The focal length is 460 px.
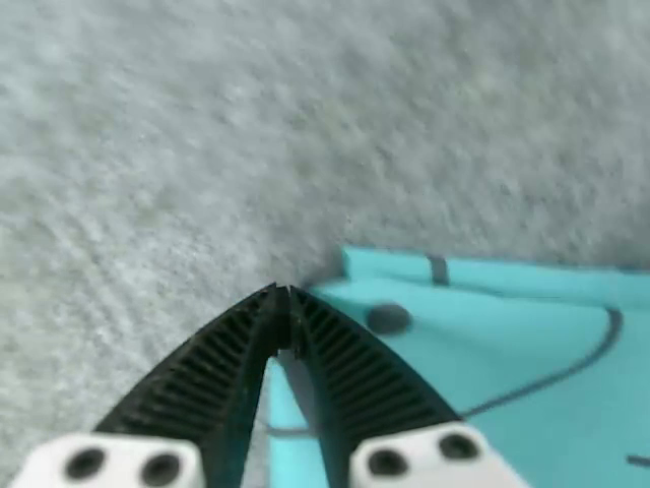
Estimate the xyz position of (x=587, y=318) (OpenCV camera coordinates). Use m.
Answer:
(0.072, 0.022, 0.125)

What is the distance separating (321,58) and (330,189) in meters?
0.033

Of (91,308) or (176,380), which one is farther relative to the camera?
(91,308)

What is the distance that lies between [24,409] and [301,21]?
13.6cm

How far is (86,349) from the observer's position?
0.133m

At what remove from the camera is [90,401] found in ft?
0.449

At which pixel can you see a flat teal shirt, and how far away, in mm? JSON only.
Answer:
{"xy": [488, 347], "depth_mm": 128}

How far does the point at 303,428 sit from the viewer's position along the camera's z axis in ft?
0.442

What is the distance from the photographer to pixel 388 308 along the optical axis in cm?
12.7

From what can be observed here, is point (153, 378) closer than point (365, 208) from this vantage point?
Yes

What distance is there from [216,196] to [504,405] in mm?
99

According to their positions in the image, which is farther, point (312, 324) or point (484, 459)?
point (312, 324)

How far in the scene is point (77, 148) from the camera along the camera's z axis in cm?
12.1

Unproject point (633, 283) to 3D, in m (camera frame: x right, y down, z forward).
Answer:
(0.083, 0.012, 0.122)

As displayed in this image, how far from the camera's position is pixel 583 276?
0.123 metres

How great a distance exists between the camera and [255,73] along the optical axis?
116 mm

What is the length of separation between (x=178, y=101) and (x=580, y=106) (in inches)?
3.98

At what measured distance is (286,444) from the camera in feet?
0.448
